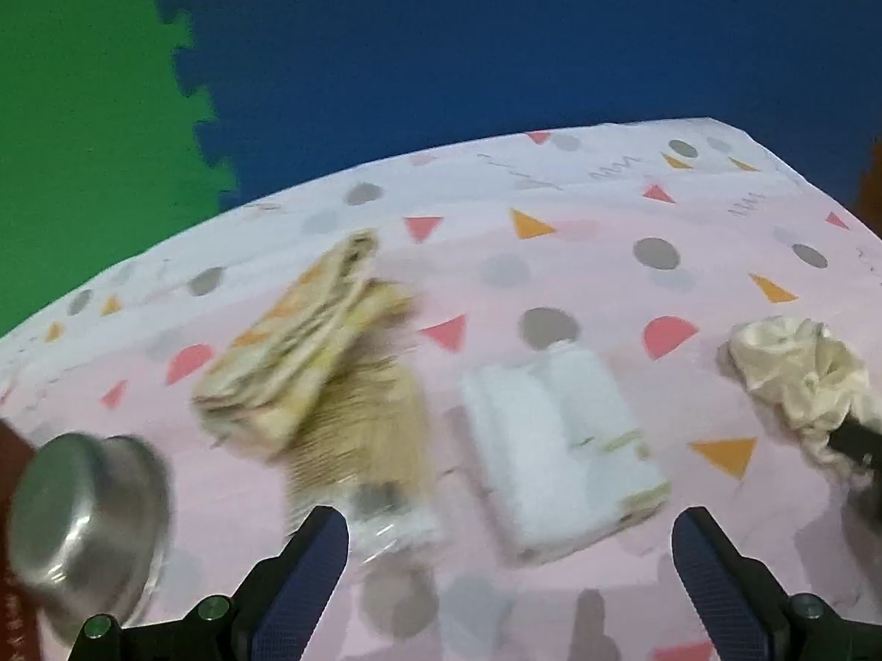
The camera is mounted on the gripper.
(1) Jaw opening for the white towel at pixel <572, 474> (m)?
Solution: My estimate is 0.066 m.
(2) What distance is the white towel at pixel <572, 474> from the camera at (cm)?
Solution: It's 17.8 cm away.
